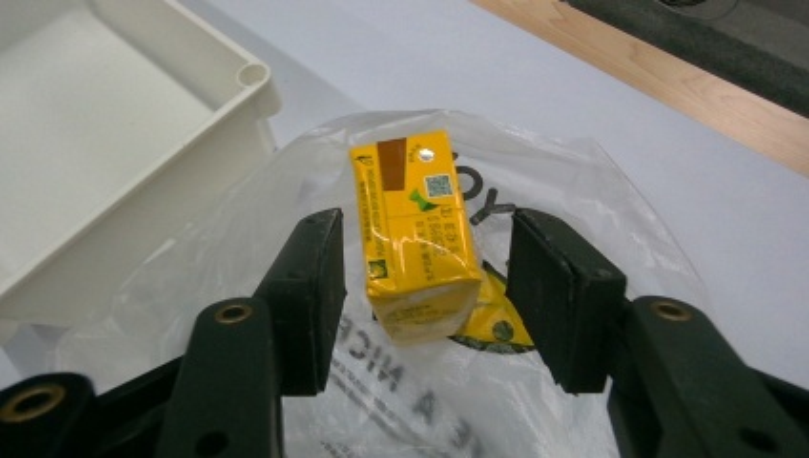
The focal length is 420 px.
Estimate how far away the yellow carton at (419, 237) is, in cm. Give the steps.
True size ≈ 3.7 cm
Edge pixels: (366, 248), (469, 228)
Size in the image = √((469 − 366)² + (248 − 228)²) = 105 px
Depth = focal length × true size / size in the image = 420 × 3.7 / 105 = 14.8 cm
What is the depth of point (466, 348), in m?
0.232
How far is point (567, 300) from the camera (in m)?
0.077
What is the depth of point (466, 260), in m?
0.143
